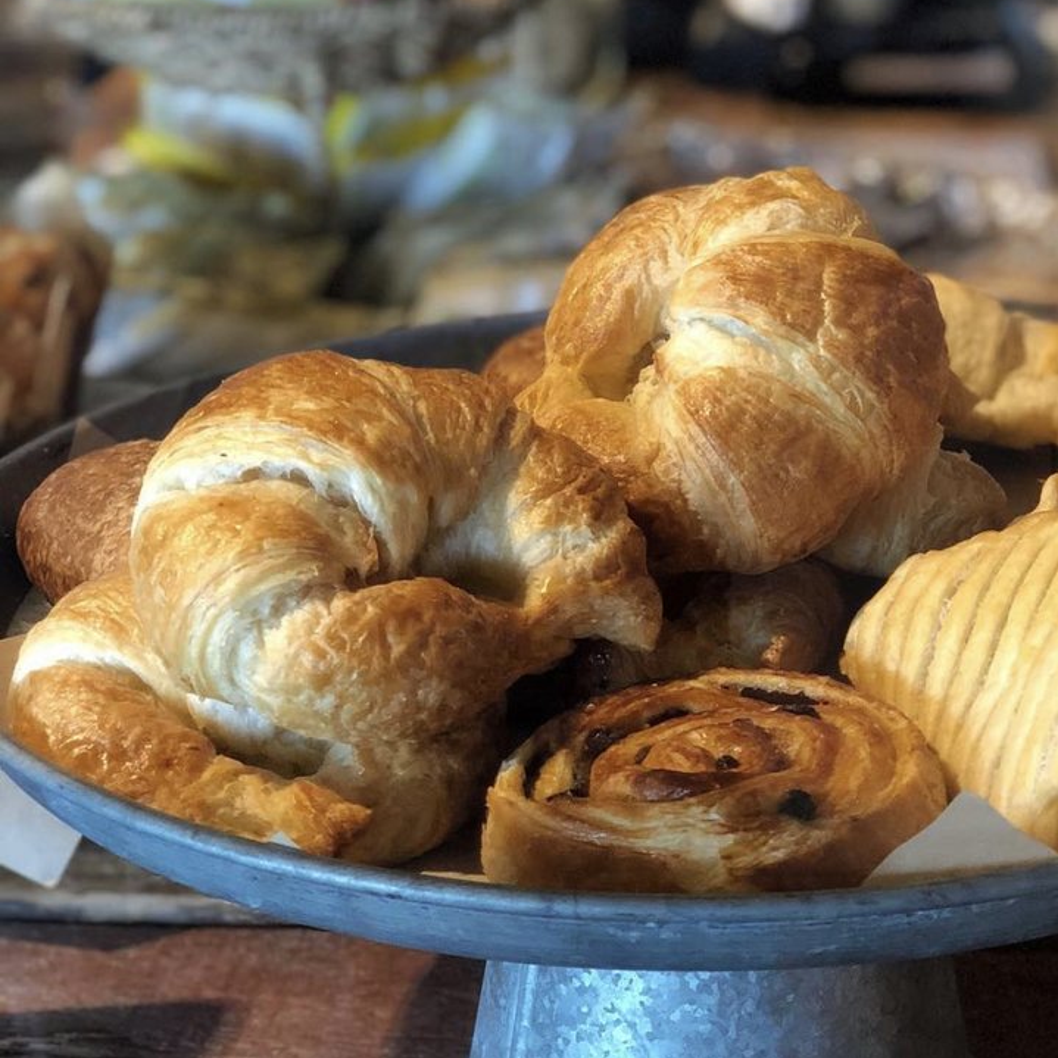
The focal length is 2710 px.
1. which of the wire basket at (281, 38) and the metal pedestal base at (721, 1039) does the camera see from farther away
The wire basket
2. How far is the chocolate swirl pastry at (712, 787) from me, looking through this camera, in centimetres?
About 57.7 cm
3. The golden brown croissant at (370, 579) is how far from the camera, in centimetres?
About 60.6 cm
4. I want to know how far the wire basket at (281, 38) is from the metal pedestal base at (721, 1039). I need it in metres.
About 0.639 m
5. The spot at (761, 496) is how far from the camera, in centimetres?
About 63.7 cm
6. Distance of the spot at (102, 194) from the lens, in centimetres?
About 124.3 cm
